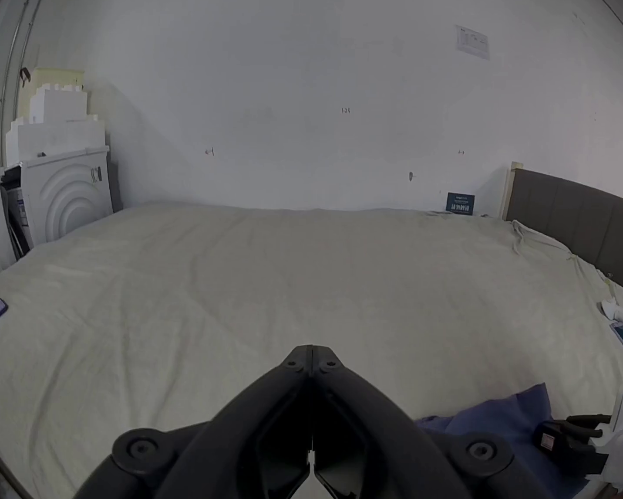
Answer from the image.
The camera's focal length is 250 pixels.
Input: I want to know how far pixel (x=259, y=157) is from pixel (x=279, y=97). In mm, please. Tell me briefly.
Output: My estimate is 298 mm.
Input: Of the two, pixel (x=392, y=85) and pixel (x=501, y=384), which is closest to the camera? Tell me briefly.
Output: Pixel (x=501, y=384), by the look of it.
Input: From the camera, how far is pixel (x=259, y=157) in mm? Tell me briefly.
Output: Around 1089 mm.
Input: how far between pixel (x=501, y=384) and pixel (x=388, y=204)
In mm, please. Tell me briefly.
Output: Close to 1003 mm.
Input: Identify the one closer to the camera: pixel (x=434, y=58) or pixel (x=279, y=323). Tell me briefly.
Output: Pretty sure it's pixel (x=279, y=323).
Input: does pixel (x=388, y=204) sit further than 710 mm away from the lens
Output: Yes.
Input: Pixel (x=279, y=323) from pixel (x=434, y=58), distance in mm? Tell me briefly.
Output: approx 1320 mm
Input: camera to pixel (x=279, y=97) distance pls
In mm, please. Tell me briefly.
Output: Its depth is about 980 mm.
